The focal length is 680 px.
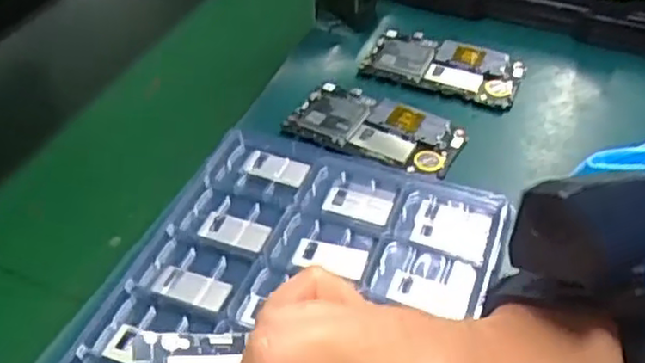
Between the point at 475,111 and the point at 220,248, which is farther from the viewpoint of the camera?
the point at 475,111

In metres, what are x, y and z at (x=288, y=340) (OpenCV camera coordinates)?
(-0.009, 0.044, 0.189)

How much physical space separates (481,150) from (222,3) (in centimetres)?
30.4

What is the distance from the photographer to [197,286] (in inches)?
15.87

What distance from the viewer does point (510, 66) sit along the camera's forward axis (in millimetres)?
565

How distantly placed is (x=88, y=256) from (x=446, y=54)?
0.323 meters

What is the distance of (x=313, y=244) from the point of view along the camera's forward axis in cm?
42.7

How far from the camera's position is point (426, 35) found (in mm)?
584

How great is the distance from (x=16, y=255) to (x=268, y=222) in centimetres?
16.7

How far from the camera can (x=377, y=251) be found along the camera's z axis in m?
0.416

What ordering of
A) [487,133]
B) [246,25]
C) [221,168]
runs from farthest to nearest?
[246,25], [487,133], [221,168]

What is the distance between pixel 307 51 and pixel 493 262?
0.830 feet

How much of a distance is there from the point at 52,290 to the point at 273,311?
0.884 ft

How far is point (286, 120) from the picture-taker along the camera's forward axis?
0.511m

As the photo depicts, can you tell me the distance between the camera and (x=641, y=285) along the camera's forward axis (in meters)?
0.221

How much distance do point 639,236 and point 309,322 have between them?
11.5cm

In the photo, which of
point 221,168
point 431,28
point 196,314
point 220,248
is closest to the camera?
point 196,314

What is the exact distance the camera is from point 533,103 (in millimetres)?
539

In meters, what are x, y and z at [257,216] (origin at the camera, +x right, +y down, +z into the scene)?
(-0.042, 0.023, 0.441)

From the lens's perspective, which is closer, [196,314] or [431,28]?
[196,314]

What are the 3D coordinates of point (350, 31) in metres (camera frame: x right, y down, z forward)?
(0.024, -0.128, 0.583)

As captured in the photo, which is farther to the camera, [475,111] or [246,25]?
[246,25]

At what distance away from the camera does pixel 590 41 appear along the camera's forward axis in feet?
1.906
